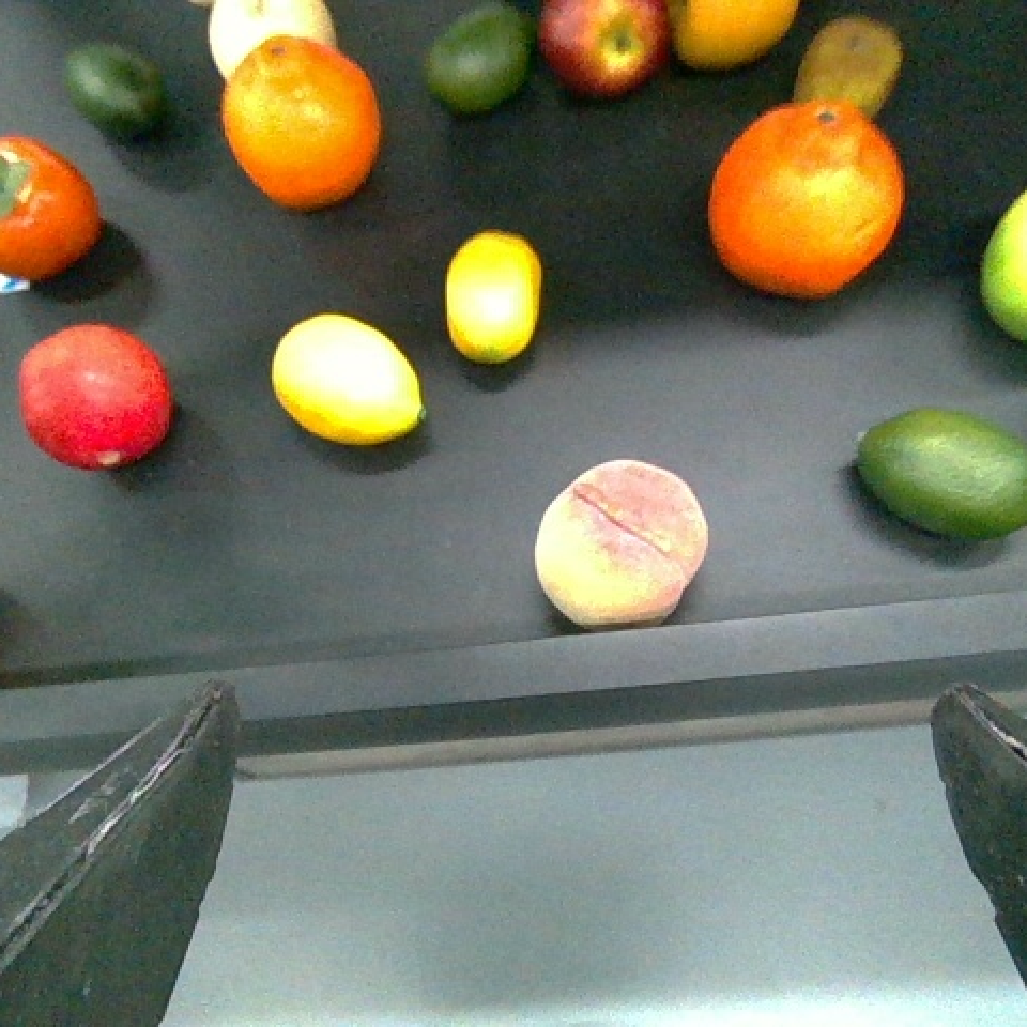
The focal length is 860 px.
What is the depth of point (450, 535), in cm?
46.8
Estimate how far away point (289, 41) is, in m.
0.511
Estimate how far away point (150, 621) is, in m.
0.477
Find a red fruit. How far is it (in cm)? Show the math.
Position in the image: (95, 394)
Edge pixels: (96, 324), (96, 469)
Apparent size = 469 - 324 = 145 px
Physical size ≈ 8.2 cm
Distance from the camera = focal length · physical size / apparent size = 860 · 8.2 / 145 = 48.6 cm
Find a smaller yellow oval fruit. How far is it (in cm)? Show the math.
Position in the image: (493, 296)
Edge pixels: (493, 232), (493, 364)
Apparent size = 364 - 232 = 132 px
Physical size ≈ 7.6 cm
Distance from the camera = focal length · physical size / apparent size = 860 · 7.6 / 132 = 49.5 cm
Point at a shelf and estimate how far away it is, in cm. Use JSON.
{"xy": [724, 428], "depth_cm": 46.5}
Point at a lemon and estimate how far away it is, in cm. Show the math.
Position in the image: (349, 379)
Edge pixels: (291, 328), (400, 437)
Apparent size = √((400 - 291)² + (437 - 328)²) = 154 px
Physical size ≈ 8.3 cm
Distance from the camera = focal length · physical size / apparent size = 860 · 8.3 / 154 = 46.4 cm
